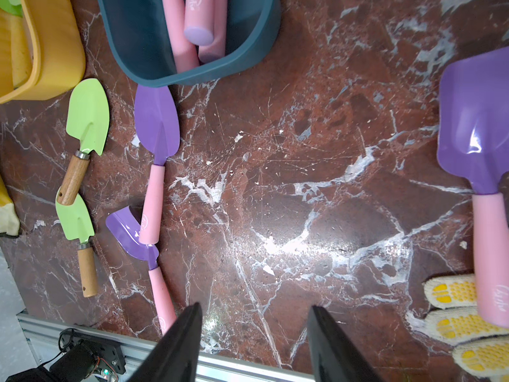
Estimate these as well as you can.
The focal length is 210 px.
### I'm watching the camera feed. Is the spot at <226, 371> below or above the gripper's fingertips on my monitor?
Below.

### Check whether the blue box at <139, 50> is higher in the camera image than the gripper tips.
Yes.

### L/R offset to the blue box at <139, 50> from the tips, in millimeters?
120 mm left.

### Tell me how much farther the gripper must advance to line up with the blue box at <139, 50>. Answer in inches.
About 7.8 in.

